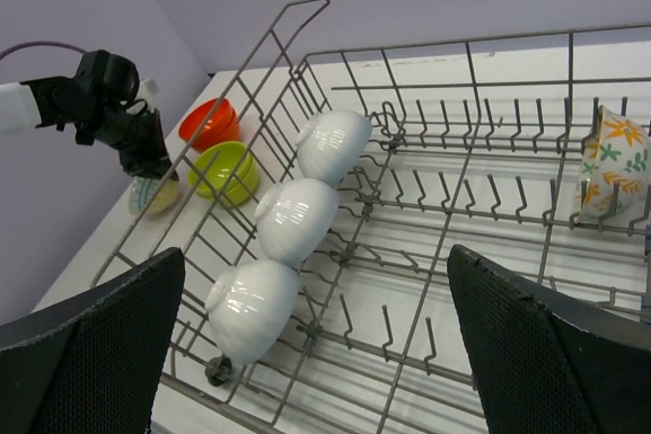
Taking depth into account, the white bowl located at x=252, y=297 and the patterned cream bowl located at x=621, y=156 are 373 mm apart.
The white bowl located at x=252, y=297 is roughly 86 mm across.
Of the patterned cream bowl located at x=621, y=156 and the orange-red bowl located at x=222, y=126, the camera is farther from the orange-red bowl.
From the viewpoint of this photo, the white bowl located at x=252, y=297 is 455 mm away.
